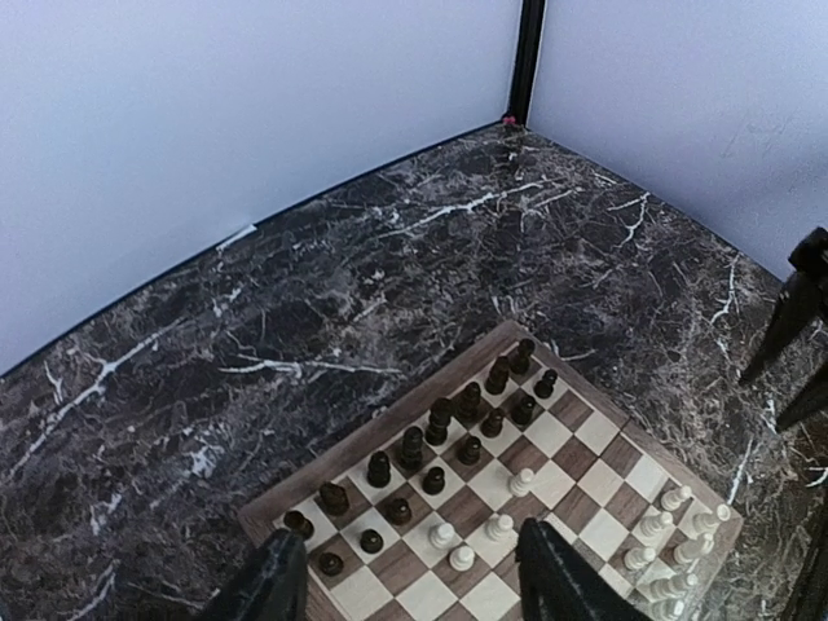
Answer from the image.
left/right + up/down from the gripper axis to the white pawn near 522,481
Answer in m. right by 0.08 m and down by 0.13 m
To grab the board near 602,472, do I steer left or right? right
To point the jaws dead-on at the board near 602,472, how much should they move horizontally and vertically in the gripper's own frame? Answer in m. right by 0.15 m and down by 0.15 m
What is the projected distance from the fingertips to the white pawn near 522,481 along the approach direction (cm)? 15 cm
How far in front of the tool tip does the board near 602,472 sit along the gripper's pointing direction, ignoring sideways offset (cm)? 17 cm
